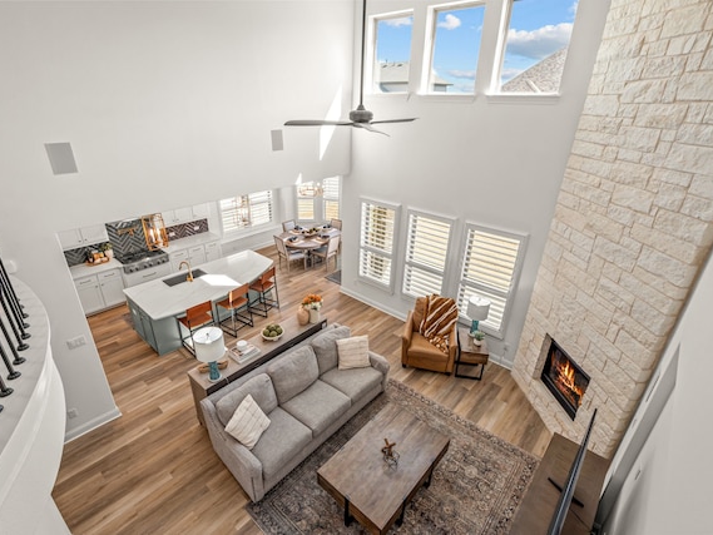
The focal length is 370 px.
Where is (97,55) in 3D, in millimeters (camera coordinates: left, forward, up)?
(2923, 4026, 2382)

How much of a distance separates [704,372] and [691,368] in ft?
1.27

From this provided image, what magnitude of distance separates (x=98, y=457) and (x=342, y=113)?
6.75 meters

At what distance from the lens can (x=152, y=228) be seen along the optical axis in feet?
29.5

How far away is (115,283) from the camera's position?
8258 millimetres

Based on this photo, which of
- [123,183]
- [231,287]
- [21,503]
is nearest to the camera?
[21,503]

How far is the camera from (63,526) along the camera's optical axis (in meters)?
3.46

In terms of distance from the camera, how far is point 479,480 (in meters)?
4.65

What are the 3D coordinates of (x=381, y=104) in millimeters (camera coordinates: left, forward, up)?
(-450, 6807, 3008)

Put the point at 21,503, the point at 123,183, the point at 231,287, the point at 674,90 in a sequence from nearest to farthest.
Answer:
the point at 21,503, the point at 674,90, the point at 123,183, the point at 231,287

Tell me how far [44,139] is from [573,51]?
6.30m

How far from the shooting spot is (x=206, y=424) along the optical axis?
16.2 feet

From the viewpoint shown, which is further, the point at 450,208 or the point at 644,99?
the point at 450,208

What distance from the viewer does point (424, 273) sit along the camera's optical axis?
24.1 feet

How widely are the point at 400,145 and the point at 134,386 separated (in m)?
6.25

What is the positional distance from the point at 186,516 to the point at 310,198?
373 inches

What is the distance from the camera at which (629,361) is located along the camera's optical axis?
13.0 feet

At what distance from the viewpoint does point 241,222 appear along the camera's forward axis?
11287 mm

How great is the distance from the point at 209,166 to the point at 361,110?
2.70 m

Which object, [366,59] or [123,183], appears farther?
[366,59]

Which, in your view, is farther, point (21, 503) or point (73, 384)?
point (73, 384)

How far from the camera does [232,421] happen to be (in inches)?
169

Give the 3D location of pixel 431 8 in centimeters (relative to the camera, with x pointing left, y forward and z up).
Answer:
(-117, 582, 408)
